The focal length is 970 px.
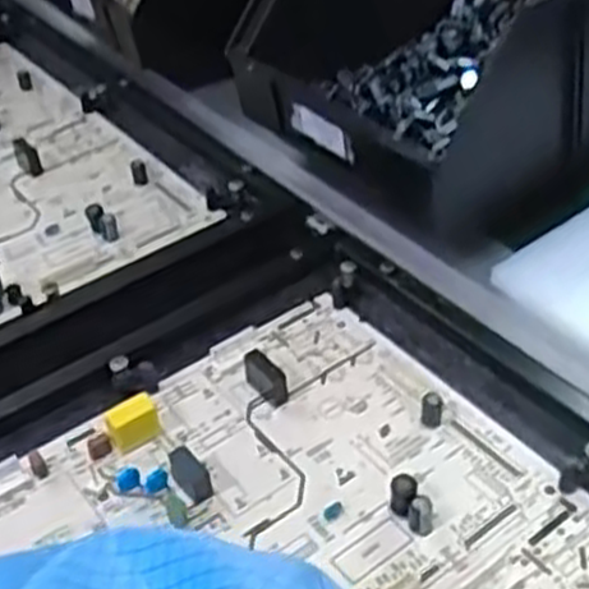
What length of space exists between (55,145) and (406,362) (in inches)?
10.18

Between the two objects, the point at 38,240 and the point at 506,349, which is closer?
the point at 506,349

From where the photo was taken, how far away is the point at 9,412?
391mm

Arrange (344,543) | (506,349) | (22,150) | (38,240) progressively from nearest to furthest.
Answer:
(344,543)
(506,349)
(38,240)
(22,150)

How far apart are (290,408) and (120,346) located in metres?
0.08

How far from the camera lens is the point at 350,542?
0.35m

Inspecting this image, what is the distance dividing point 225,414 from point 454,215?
0.421ft

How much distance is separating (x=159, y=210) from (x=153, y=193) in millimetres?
15

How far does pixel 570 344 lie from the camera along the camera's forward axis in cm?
39.6

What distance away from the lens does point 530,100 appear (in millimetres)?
413

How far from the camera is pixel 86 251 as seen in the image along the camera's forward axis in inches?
18.83

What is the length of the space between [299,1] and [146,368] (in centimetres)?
21.2

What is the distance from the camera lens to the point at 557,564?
33.3cm

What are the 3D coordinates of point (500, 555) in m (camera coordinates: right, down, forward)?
(0.070, 0.089, 0.337)

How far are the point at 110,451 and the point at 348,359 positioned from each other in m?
0.10

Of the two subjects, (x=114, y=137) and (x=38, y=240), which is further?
(x=114, y=137)

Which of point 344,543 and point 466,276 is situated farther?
point 466,276

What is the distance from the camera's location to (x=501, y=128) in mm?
410

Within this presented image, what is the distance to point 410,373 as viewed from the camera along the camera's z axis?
404mm

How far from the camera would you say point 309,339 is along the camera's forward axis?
424 mm

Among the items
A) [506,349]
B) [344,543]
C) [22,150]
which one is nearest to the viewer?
[344,543]

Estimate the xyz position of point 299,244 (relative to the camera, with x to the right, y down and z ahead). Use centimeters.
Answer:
(0.2, -2.4, 46.4)

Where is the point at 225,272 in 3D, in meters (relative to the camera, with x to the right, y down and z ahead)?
(-0.032, -0.010, 0.446)
